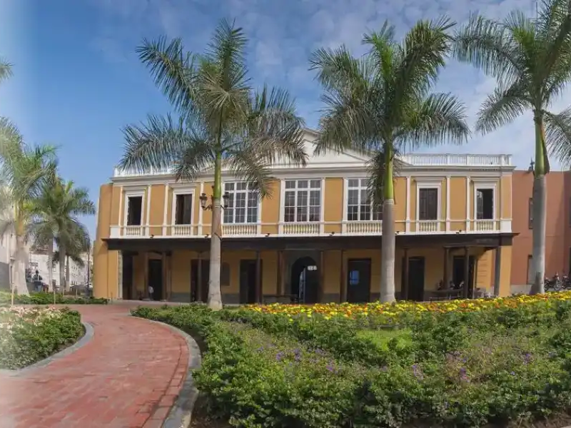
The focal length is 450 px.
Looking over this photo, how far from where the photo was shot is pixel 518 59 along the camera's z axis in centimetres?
321

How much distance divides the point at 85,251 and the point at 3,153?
145 cm

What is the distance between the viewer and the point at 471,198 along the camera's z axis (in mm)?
4010

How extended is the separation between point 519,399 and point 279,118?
12.1 feet

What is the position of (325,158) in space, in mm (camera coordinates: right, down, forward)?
(419, -592, 4732)

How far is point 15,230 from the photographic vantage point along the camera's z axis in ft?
9.82

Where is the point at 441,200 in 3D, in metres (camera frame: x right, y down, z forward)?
(1.47, -0.12, 4.20)

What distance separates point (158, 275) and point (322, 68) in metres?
2.71

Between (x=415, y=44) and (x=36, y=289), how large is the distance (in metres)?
3.97

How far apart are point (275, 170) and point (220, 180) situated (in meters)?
1.73

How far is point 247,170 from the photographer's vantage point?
6186mm

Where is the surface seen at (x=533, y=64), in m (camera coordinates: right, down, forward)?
(1.73, -1.04, 3.10)

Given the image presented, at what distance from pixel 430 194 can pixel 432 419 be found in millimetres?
2153

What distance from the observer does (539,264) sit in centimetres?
377

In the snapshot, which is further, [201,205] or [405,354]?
[201,205]

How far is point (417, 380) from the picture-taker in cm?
268

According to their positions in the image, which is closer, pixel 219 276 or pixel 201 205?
pixel 201 205

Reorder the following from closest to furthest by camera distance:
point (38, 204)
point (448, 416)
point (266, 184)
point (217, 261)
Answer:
point (448, 416) → point (38, 204) → point (266, 184) → point (217, 261)

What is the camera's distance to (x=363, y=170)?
4.88 metres

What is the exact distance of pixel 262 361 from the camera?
131 inches

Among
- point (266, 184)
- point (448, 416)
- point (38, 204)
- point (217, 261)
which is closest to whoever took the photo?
point (448, 416)

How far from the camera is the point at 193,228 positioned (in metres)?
6.00

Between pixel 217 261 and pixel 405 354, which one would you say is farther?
pixel 217 261
